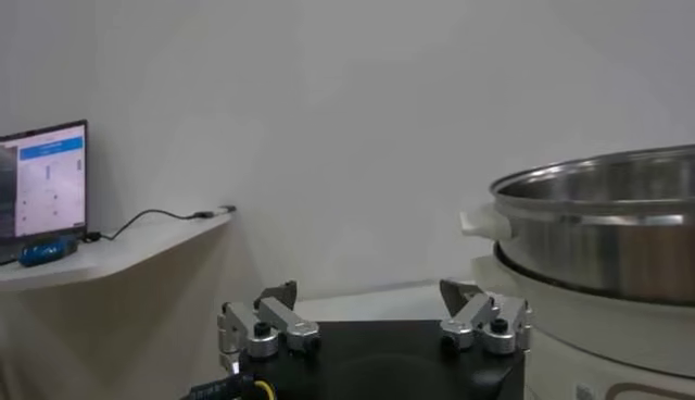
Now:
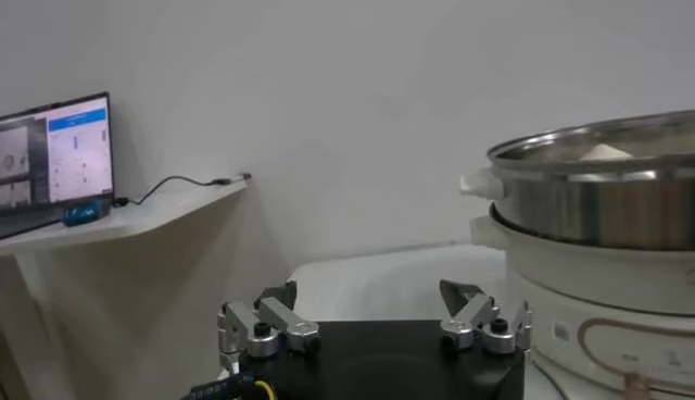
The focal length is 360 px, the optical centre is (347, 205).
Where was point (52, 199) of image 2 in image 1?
[18, 233]
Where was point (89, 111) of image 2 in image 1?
[65, 139]
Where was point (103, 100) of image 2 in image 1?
[81, 128]
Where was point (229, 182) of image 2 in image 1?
[212, 215]
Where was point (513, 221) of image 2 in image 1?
[521, 264]
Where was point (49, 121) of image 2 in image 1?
[20, 149]
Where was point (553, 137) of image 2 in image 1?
[553, 172]
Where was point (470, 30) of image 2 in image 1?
[462, 64]
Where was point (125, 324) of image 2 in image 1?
[93, 369]
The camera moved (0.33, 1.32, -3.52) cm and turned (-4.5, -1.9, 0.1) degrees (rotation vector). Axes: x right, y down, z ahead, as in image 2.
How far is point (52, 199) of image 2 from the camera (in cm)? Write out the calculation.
In image 1: (18, 233)
Lens distortion: small
Corrected for the turn = (18, 233) rotated by (4.5, 1.9, -0.1) degrees = (40, 205)
Shift in x = 40 - 52 = -12 px
Pixels from centre = 40 - 347 = -307 px
Depth = (focal length · move right - pixels from centre · move ahead) / shift = (360 · 0.33 - (-307) · (-3.52)) / (-12) = (118.8 - 1080.64) / (-12) = -961.84 / (-12) = 80.2 cm
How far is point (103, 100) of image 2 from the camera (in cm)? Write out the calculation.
In image 1: (81, 128)
Lens distortion: small
Corrected for the turn = (81, 128) rotated by (4.5, 1.9, -0.1) degrees = (94, 101)
Shift in x = 94 - 103 = -9 px, too small to triangulate
Depth ≈ 79.7 cm
